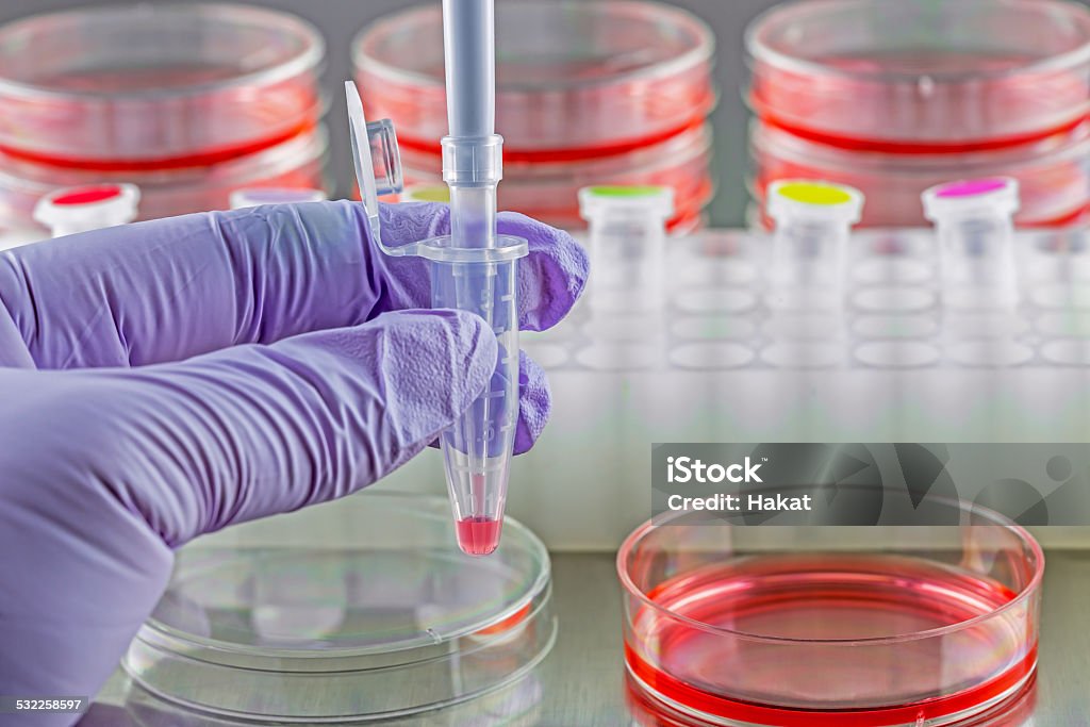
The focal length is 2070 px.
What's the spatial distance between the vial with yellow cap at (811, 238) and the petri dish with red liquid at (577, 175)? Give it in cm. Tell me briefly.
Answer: It comes to 5.3 cm.
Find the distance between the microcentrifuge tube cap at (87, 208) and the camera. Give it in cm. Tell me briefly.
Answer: 29.1 cm from the camera.
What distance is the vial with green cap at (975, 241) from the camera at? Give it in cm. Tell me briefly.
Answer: About 29.5 cm from the camera.
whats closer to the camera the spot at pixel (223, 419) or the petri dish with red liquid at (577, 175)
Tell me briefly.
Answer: The spot at pixel (223, 419) sits closer.
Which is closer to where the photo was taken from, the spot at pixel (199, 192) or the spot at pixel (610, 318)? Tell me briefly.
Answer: The spot at pixel (610, 318), I think.
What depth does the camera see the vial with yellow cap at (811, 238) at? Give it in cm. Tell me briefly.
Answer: 29.5 cm or so.
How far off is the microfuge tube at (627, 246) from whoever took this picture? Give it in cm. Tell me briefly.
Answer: Around 29.9 cm.
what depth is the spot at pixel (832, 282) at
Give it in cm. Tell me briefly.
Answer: It's 29.5 cm away.
